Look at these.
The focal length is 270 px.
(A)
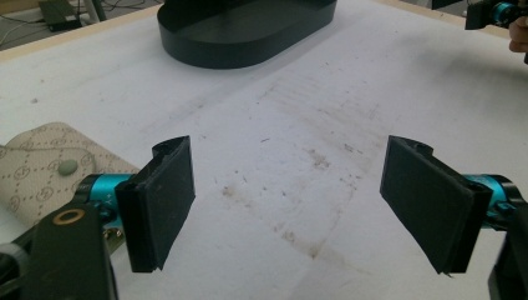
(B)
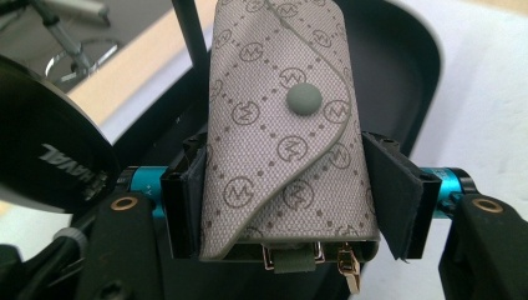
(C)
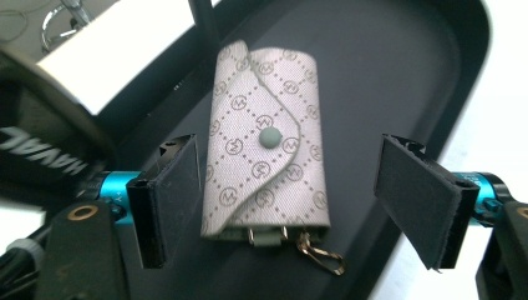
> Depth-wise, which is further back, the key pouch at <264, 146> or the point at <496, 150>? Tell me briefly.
the point at <496, 150>
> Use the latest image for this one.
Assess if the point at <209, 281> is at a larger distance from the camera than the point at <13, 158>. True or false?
true
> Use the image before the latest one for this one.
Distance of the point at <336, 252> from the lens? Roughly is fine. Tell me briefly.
Roughly 75 mm from the viewpoint.
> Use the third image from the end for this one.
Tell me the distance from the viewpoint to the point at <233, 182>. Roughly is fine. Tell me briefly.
Around 195 mm.
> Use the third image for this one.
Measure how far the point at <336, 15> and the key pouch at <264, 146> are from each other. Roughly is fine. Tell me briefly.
~144 mm
